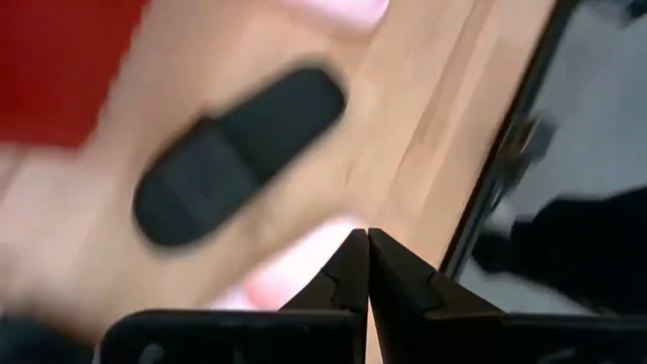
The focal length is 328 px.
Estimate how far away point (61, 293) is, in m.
0.35
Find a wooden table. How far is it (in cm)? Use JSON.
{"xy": [424, 121], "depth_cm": 40.2}
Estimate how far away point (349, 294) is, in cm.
6.3
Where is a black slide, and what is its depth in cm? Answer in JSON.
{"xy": [237, 151], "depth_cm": 30.9}
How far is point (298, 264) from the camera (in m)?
0.35
